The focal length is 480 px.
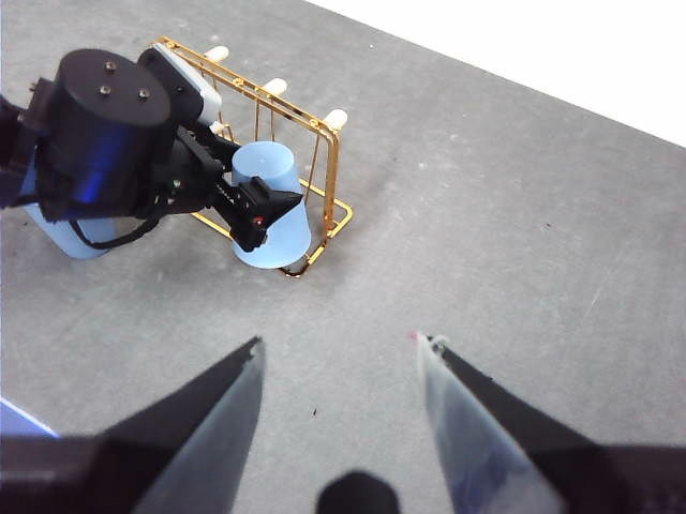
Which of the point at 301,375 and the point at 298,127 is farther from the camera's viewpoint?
the point at 298,127

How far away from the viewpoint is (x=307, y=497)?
0.42 metres

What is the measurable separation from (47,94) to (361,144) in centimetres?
44.4

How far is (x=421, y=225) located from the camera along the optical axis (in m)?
0.61

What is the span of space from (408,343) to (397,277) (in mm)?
81

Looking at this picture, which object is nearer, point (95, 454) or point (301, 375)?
point (95, 454)

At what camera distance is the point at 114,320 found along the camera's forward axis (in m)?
0.48

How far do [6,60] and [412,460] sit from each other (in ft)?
2.47

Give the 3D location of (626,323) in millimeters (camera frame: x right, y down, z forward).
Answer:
(316, 79, 558)

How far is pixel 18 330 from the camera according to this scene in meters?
0.47

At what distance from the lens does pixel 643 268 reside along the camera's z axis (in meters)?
0.61

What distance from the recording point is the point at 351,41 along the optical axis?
2.660 feet

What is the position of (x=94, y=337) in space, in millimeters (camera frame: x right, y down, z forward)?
(-250, 80, 472)

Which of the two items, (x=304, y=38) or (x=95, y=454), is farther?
(x=304, y=38)

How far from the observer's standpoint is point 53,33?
72.3 cm

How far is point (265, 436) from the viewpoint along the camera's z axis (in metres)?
0.44
